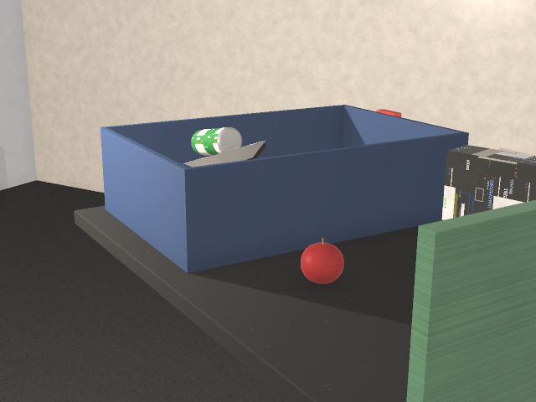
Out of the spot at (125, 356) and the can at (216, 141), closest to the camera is the can at (216, 141).
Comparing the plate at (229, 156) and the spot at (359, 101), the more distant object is the spot at (359, 101).
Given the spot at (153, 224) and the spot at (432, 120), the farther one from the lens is the spot at (432, 120).
